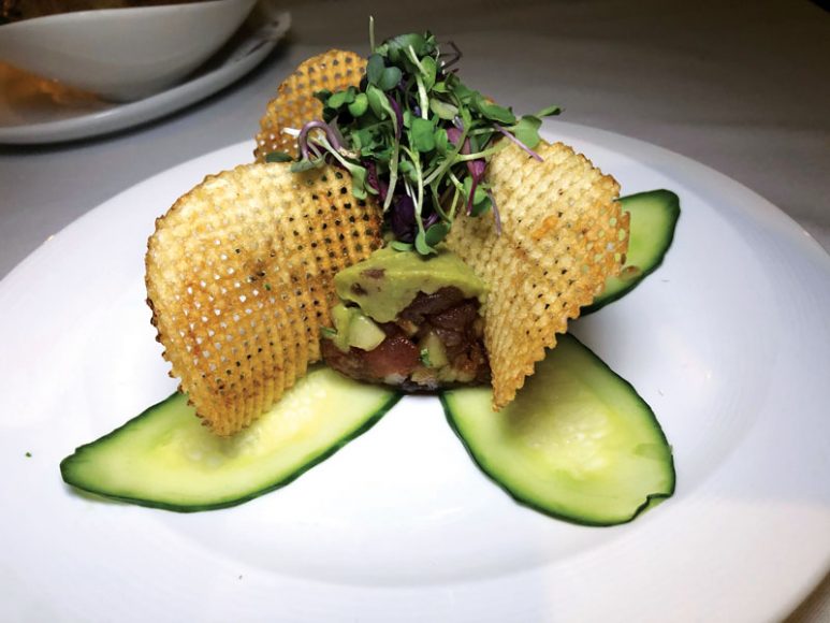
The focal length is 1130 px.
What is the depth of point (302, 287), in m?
0.31
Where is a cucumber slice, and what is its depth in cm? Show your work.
Position in the image: (234, 461)
Opposite edges: (70, 483), (398, 396)
Size in pixels = sqrt((398 - 70)^2 + (483 - 396)^2) = 339 px
Real size: about 9.0 cm
Distance = focal length * real size / size in pixels = 1130 * 9.0 / 339 = 30.0 cm
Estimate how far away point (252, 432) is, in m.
0.31
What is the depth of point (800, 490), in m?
0.26
